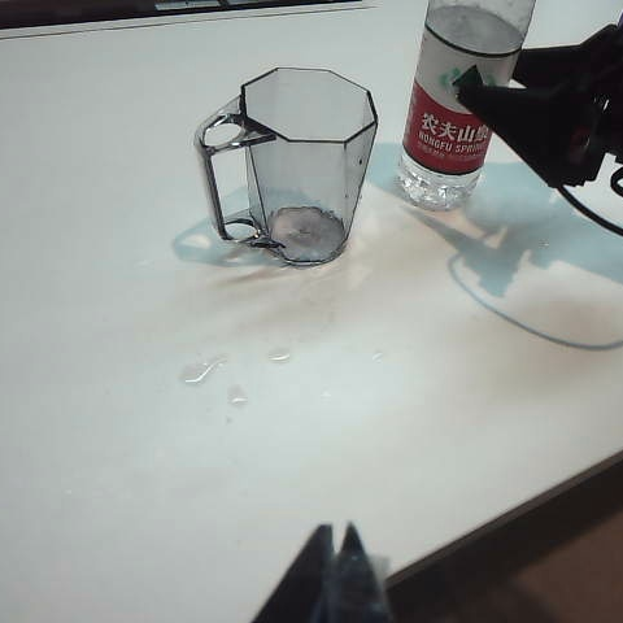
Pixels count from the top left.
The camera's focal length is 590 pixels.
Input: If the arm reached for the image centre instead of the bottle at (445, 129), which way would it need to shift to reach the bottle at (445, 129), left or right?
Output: Right.
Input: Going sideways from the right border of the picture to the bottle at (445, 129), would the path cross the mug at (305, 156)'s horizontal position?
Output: No.
